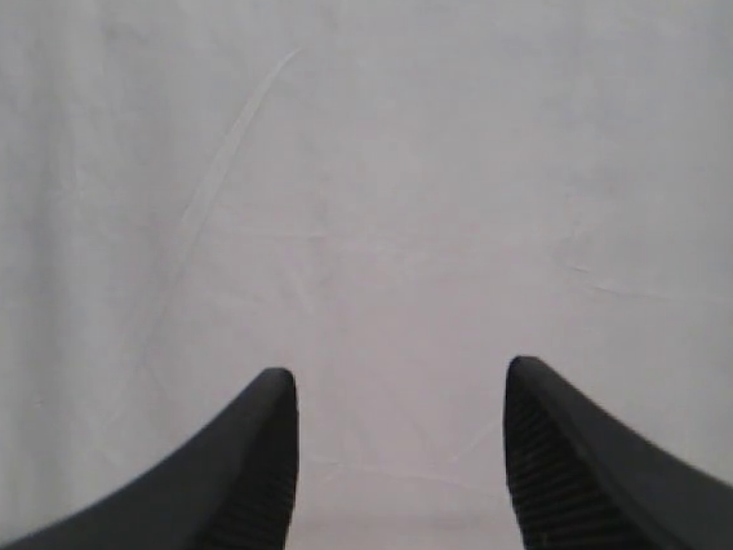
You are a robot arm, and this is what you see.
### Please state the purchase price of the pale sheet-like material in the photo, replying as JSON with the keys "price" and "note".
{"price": null, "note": "The purchase price cannot be determined from the photo."}

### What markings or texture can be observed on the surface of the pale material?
The surface shows faint creases and wrinkles.

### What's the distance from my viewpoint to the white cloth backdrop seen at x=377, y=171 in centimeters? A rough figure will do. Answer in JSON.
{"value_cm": 74}

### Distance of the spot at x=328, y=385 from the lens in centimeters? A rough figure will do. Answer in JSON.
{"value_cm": 72}

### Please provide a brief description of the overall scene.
A pale, greyish-white sheet-like surface fills most of the view. Two dark gripper fingers extend into the frame from the lower left and lower right corners, and no object is held between them.

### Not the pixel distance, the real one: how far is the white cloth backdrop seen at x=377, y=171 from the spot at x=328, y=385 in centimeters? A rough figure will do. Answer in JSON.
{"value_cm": 25}

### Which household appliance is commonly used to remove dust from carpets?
A vacuum cleaner.

